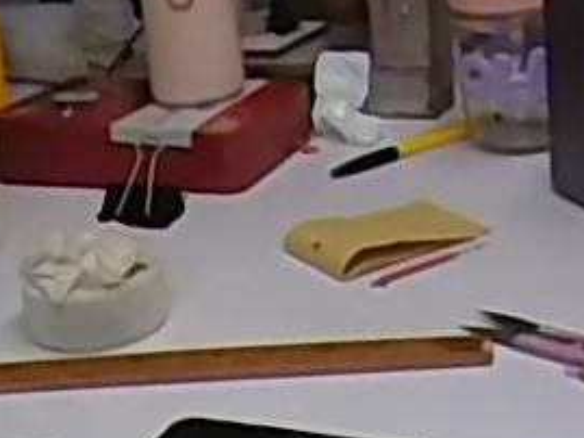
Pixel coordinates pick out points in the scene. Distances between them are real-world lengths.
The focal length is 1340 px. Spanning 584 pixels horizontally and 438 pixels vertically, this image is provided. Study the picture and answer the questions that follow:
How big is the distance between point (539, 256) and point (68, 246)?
0.255 m

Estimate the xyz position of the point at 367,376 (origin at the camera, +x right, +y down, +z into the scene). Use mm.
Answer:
(35, 73, 623)

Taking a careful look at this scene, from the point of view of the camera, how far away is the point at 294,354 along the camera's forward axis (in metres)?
0.640

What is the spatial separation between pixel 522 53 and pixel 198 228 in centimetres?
24.4

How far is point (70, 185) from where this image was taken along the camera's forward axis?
0.960 metres

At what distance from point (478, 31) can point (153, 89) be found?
0.281 metres

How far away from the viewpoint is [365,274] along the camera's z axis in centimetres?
73.5

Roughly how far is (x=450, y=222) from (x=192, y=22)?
266mm

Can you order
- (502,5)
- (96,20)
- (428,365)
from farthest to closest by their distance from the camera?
(96,20) > (502,5) > (428,365)

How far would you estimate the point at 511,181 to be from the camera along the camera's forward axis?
0.870 m

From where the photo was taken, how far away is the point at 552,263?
734mm

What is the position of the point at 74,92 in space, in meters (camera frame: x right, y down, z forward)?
(-0.167, -0.098, 1.030)

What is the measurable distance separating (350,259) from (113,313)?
0.142 m

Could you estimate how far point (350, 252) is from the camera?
74.8cm

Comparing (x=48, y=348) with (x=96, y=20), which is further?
(x=96, y=20)

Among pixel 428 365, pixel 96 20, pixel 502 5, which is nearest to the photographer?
pixel 428 365

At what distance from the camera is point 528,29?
0.881 metres

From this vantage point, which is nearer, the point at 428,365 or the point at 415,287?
the point at 428,365

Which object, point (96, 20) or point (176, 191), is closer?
point (176, 191)

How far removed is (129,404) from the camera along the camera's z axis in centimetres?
61.8

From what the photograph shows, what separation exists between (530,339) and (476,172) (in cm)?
27.2

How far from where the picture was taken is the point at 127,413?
609 millimetres

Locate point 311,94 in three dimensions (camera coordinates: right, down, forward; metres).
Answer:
(0.014, -0.092, 1.011)
